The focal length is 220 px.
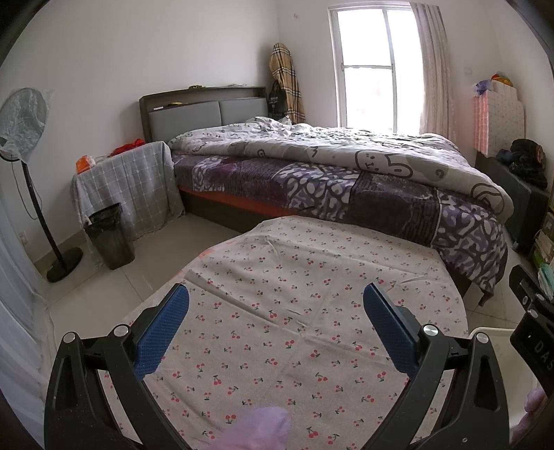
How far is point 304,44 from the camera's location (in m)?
2.067

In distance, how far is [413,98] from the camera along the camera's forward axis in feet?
5.746

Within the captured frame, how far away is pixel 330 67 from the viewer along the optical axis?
82.24 inches

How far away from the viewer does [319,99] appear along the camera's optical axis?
7.898 feet

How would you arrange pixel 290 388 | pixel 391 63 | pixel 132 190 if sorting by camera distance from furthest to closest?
pixel 391 63, pixel 132 190, pixel 290 388

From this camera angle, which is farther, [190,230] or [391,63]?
[391,63]

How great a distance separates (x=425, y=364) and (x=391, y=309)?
38mm

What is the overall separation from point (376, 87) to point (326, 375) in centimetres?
276.7

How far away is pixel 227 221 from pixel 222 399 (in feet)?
3.120

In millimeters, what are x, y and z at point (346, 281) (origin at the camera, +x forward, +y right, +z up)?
(394, 136, -110)

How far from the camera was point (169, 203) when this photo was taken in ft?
4.147

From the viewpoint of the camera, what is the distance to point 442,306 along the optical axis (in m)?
0.295

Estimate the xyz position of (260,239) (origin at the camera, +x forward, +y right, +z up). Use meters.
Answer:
(0.552, -0.042, -0.037)

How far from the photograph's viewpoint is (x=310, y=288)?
394mm

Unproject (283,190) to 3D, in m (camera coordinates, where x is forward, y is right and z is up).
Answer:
(0.744, 0.021, 0.120)

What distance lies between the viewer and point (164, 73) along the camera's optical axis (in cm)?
131.7

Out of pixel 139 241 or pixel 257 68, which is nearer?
pixel 139 241

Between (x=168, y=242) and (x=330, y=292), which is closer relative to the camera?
(x=330, y=292)

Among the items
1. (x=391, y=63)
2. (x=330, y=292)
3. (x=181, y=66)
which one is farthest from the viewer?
(x=391, y=63)

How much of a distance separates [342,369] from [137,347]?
287 mm

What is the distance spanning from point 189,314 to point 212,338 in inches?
3.01

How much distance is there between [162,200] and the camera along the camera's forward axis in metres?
1.214

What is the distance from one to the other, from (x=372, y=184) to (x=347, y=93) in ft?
7.548
